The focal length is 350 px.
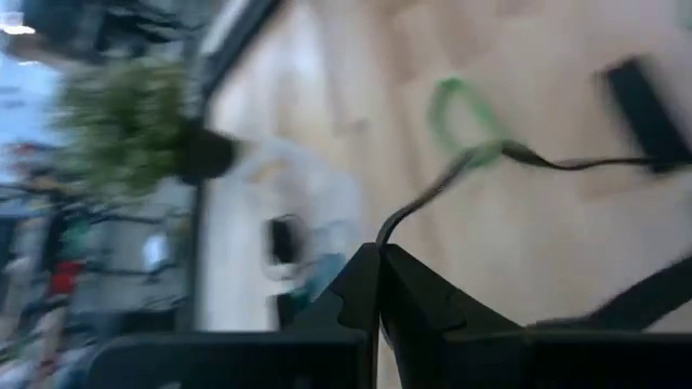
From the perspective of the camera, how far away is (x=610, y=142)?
0.568ft

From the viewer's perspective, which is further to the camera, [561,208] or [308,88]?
[308,88]

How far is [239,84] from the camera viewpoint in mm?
566

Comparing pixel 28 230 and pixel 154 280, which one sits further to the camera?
pixel 154 280

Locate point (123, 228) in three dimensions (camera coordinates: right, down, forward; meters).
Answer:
(-2.191, 0.299, 3.379)

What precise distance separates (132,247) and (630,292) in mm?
3921

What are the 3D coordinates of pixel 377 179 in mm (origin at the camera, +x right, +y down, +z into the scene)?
(24, -15, 290)

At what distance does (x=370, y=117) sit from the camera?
12.32 inches

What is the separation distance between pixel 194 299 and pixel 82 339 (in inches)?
110.85

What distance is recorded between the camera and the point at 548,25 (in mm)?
208

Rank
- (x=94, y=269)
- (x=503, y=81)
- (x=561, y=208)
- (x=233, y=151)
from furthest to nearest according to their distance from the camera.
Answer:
(x=94, y=269), (x=233, y=151), (x=503, y=81), (x=561, y=208)

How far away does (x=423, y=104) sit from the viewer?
0.27 m

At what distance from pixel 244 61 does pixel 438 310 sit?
0.59 m

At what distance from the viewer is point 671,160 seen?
154 mm

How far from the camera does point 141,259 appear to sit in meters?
3.35

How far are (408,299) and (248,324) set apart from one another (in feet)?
1.21

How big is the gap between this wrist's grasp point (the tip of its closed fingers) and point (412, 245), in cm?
14.6

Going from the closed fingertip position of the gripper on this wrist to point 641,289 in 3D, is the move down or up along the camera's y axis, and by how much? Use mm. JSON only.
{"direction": "down", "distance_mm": 22}

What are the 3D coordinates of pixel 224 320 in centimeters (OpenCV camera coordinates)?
(-15.8, 15.6, 44.3)

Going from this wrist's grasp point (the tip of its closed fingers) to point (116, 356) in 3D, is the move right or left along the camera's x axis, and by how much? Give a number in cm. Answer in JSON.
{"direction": "left", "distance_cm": 3.4}

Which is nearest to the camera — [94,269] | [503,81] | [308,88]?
[503,81]

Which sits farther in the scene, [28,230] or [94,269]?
[94,269]

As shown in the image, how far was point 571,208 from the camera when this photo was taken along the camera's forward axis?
7.11 inches

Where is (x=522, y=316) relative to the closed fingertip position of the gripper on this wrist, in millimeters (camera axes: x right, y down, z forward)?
(84, 45, 78)

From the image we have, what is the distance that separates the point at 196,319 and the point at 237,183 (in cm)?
20.4

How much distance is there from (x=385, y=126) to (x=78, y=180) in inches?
14.91

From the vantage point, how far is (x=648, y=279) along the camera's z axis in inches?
6.02
